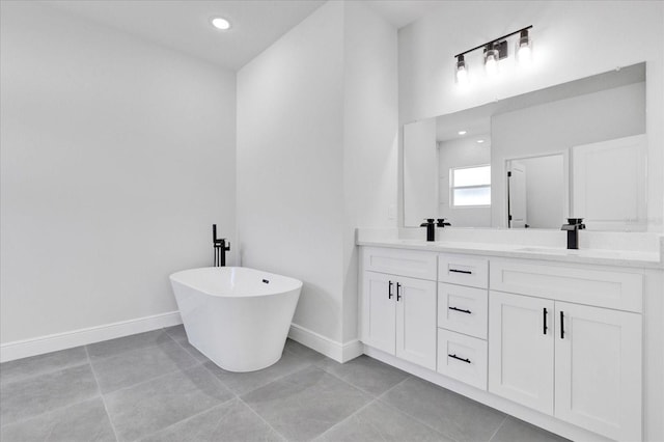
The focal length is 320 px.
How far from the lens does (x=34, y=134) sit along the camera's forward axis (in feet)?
8.51

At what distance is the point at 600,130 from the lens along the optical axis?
192 centimetres

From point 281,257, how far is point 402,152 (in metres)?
1.49

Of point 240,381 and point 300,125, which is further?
point 300,125

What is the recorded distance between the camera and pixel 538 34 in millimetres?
2111

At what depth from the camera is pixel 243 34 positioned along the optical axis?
305 centimetres

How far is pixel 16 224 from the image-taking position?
252cm

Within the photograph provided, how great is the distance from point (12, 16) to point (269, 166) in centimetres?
225

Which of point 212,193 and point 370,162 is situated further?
point 212,193

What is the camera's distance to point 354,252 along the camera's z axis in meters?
2.59

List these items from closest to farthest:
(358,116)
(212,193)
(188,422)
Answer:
1. (188,422)
2. (358,116)
3. (212,193)

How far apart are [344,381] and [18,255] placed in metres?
2.69

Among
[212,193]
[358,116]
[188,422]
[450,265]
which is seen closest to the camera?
[188,422]

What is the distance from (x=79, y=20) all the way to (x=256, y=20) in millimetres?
1528

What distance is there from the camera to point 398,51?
2904 mm

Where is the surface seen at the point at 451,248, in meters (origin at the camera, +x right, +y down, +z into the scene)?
(0.74, 0.17, 2.00)

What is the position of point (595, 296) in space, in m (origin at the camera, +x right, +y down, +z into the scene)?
(1.21, 0.34, 1.48)

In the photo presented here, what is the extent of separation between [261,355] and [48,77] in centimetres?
284

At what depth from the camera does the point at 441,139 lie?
2.64 metres

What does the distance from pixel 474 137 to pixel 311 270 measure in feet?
5.50

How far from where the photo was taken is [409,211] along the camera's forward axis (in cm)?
287

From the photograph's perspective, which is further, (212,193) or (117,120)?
(212,193)

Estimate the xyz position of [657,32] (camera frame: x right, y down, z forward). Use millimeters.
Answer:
(1740, -1007, 1729)
